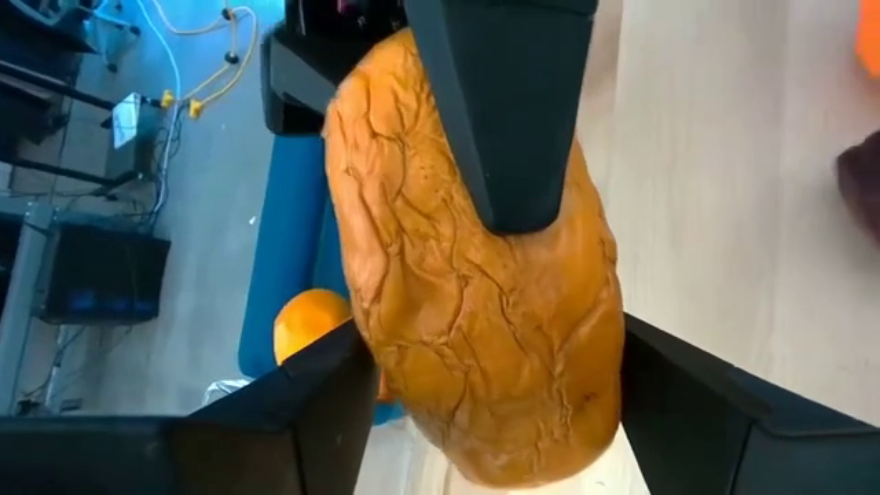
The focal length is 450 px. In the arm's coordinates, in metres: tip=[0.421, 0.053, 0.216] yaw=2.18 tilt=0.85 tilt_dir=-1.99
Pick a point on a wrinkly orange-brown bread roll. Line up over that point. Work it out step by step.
Wrinkly orange-brown bread roll: at (473, 297)
Spot straight below the gripper: (485, 329)
Error right in the picture ≈ 0.016 m, ignoring height (the point only appears left of the landing spot because of the viewpoint)
Error up in the picture ≈ -0.001 m
Picture right, in the arm's axes = (cos(yaw), sin(yaw)) = (cos(2.18), sin(2.18)) = (-0.572, 0.820)
Picture up, in the arm's axes = (-sin(yaw), cos(yaw)) = (-0.820, -0.572)
Move = error right · picture right + error up · picture up = 0.016 · (-0.572, 0.820) + (-0.001) · (-0.820, -0.572) = (-0.008, 0.014) m
Target = tip + move = (0.421, 0.053) + (-0.008, 0.014) = (0.413, 0.067) m
Distance to move = √((-0.008)² + 0.014²) = 0.016 m
Lined up before moving (within 0.02 m)? 0.016 < 0.02, so yes
